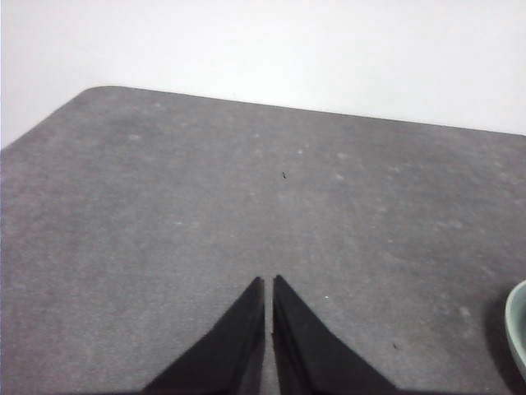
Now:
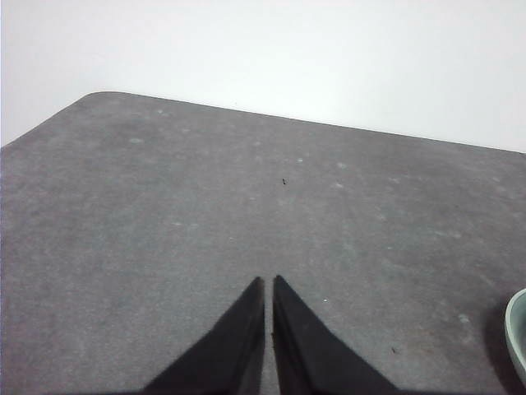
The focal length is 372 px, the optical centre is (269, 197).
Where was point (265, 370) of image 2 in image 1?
[267, 370]
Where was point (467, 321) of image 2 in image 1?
[467, 314]
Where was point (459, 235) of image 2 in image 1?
[460, 225]
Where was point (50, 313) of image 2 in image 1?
[56, 319]
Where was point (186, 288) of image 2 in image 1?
[189, 289]
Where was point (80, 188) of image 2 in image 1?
[81, 190]
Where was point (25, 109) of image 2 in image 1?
[23, 106]
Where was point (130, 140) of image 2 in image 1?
[129, 137]
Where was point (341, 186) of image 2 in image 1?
[341, 178]
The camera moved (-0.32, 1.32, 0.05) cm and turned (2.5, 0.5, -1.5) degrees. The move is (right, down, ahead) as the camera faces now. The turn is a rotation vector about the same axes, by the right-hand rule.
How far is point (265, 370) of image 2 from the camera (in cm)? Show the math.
In image 1: (267, 370)
Lens distortion: small
Without the rotation = (267, 370) rotated by (-2.5, -0.5, 1.5) degrees = (259, 390)
Shift in y = 390 - 370 = 20 px
Pixels from centre = 390 - 197 = 193 px
Depth = (focal length × move down - pixels from centre × move ahead) / shift = (372 × 1.32 - 193 × 0.05) / 20 = (491.04 - 9.65) / 20 = 481.39 / 20 = 24.1 cm
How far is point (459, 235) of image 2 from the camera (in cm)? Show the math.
In image 1: (460, 225)
Lens distortion: small
Without the rotation = (460, 225) rotated by (-2.5, -0.5, 1.5) degrees = (456, 246)
Shift in y = 246 - 235 = 11 px
Pixels from centre = 246 - 197 = 49 px
Depth = (focal length × move down - pixels from centre × move ahead) / shift = (372 × 1.32 - 49 × 0.05) / 11 = (491.04 - 2.45) / 11 = 488.59 / 11 = 44.4 cm
